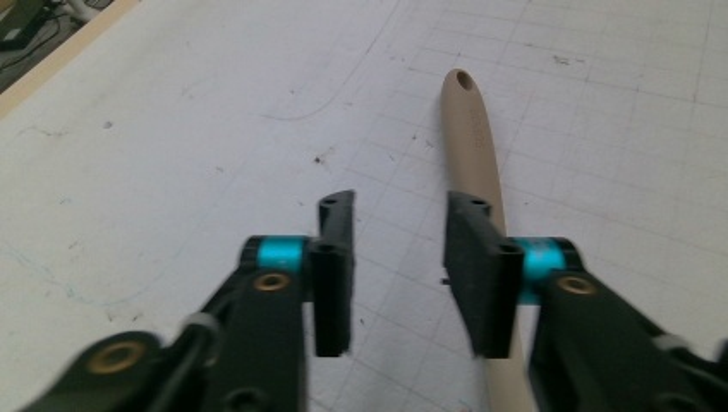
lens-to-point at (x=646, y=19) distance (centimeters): 21.2
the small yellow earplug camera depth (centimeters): no small yellow earplug visible
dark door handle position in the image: no dark door handle in this image
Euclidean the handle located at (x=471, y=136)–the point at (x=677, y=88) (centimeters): 11.0
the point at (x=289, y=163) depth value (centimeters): 20.2
